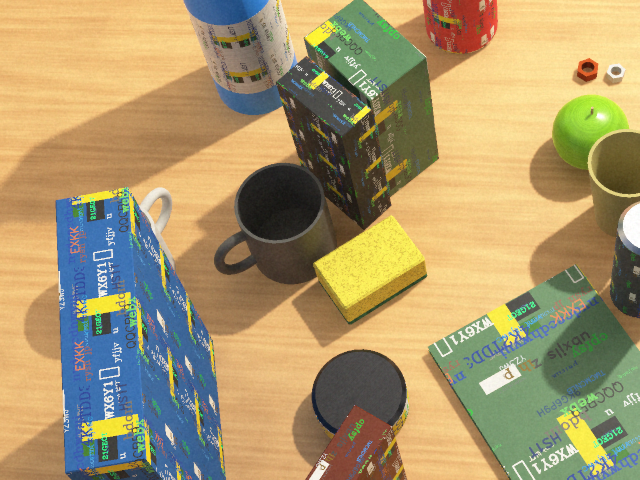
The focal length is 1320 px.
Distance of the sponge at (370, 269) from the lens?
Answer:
4.0 feet
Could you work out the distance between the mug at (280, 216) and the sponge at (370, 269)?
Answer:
0.4 feet
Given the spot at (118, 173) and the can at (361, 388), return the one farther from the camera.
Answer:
the spot at (118, 173)
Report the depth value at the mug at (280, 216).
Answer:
4.2 feet
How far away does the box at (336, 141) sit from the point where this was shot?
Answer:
3.8 feet
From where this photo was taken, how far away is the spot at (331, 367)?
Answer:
3.9 feet
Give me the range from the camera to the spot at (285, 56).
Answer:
4.3 feet
